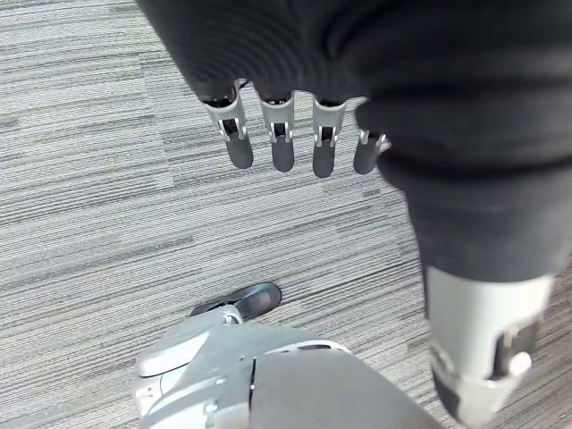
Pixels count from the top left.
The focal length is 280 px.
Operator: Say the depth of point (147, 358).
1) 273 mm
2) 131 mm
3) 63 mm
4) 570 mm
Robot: 1) 273 mm
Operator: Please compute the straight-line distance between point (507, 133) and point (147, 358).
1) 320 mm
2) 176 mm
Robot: 1) 320 mm
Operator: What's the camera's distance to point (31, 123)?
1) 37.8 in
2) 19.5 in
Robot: 2) 19.5 in
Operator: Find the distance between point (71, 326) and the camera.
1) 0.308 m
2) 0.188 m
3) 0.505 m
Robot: 3) 0.505 m
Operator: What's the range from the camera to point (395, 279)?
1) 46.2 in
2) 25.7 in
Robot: 2) 25.7 in
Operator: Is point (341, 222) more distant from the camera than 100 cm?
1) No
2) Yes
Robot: 1) No
